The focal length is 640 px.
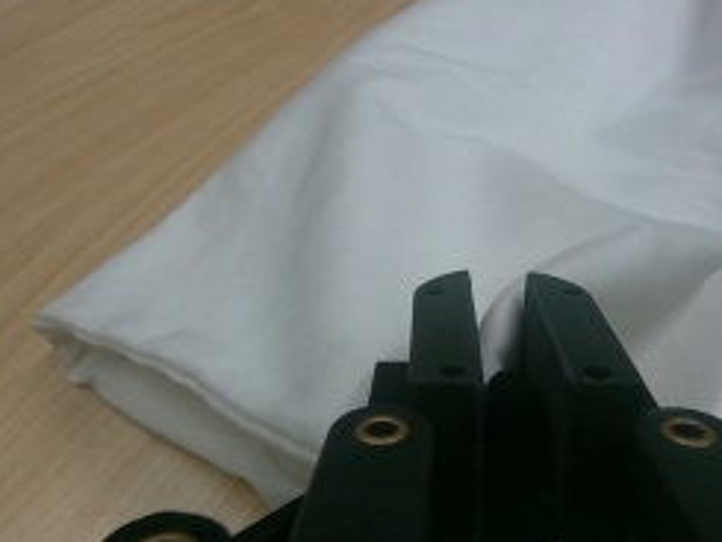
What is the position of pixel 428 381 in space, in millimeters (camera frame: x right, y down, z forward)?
(8, 13, 75)

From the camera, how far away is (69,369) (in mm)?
191

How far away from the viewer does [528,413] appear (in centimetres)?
8.8

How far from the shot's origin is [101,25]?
34.7 centimetres

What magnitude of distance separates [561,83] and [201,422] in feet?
0.538

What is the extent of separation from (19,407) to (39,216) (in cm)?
8.3

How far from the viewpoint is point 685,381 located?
16.5 cm

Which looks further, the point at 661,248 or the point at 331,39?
the point at 331,39

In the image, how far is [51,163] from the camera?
26.8 centimetres

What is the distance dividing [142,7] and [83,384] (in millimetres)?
243

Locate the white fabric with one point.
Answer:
(517, 139)

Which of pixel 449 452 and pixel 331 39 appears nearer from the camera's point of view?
pixel 449 452

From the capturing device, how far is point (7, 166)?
0.268 metres

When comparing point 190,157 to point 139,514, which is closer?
point 139,514

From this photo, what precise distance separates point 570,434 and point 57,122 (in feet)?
0.906

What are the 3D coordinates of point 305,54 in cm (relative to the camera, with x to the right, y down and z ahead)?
(-2.6, -10.3, 30.9)

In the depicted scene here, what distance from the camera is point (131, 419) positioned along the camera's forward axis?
0.184 meters

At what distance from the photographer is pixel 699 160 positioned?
0.187m
